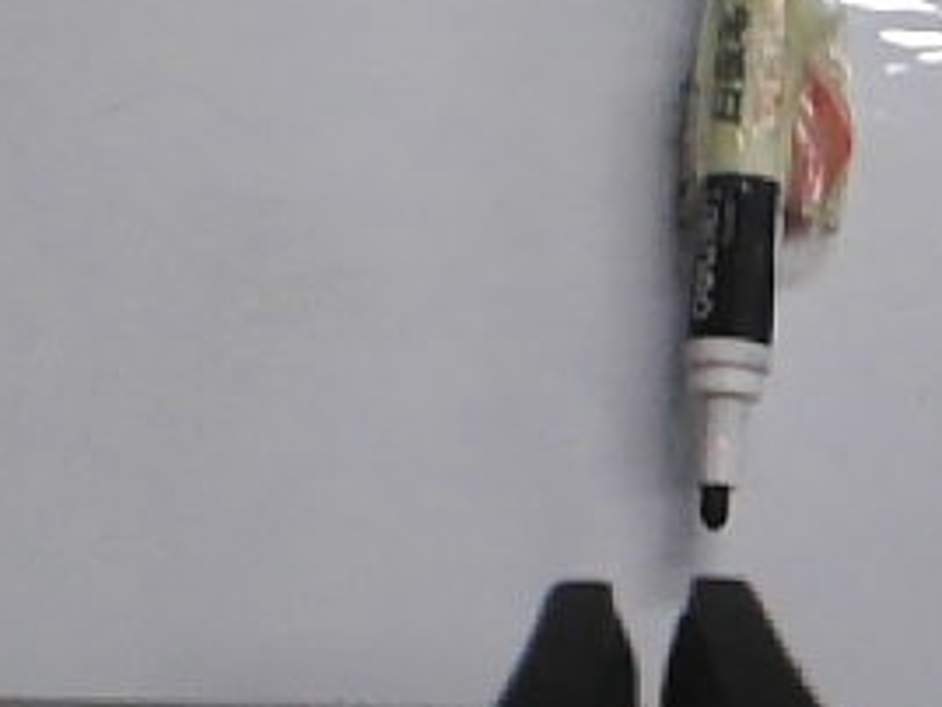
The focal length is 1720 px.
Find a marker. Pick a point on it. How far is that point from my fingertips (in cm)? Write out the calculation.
Where the fingertips would meet: pixel (647, 704), depth ≈ 11.6 cm
Marker: pixel (747, 82), depth ≈ 29.0 cm
Forward = object depth − fingertip depth = 29.0 − 11.6 = 17.4 cm
Right of the fingertips ≈ 1.6 cm
Down from the fingertips ≈ -5.5 cm
Straight-line distance = √(forward² + right² + down²) = √(17.4² + 1.6² + (-5.5)²) = 18.3 cm
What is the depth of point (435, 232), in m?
0.307
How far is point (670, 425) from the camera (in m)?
0.296
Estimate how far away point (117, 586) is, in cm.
28.5
